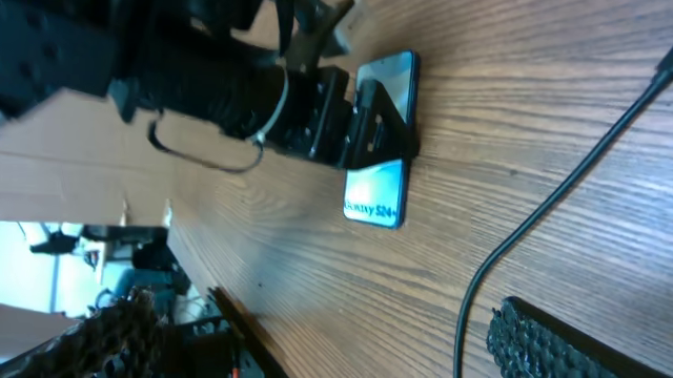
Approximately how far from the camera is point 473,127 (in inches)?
10.04

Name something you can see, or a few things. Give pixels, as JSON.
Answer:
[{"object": "cable", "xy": [547, 200]}]

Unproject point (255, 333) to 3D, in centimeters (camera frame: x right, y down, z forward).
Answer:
(-11.5, 21.4, 49.8)

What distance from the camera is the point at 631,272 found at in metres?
0.179

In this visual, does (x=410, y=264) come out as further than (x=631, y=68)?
Yes

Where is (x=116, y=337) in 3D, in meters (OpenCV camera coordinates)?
(-0.047, 0.033, 0.073)

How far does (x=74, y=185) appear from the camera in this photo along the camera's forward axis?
92.5 cm

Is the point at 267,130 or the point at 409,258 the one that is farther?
the point at 409,258

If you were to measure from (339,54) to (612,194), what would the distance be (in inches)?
7.78

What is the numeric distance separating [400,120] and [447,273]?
4.92 inches

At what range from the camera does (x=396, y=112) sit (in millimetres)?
266

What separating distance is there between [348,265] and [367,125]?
0.162 meters

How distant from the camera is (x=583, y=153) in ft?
0.652

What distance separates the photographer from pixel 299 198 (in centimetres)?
43.7

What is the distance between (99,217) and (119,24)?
3.192ft

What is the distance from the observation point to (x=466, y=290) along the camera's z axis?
24.9cm

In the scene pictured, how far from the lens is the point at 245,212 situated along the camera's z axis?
560mm

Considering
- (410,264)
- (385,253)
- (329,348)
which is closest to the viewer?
(410,264)
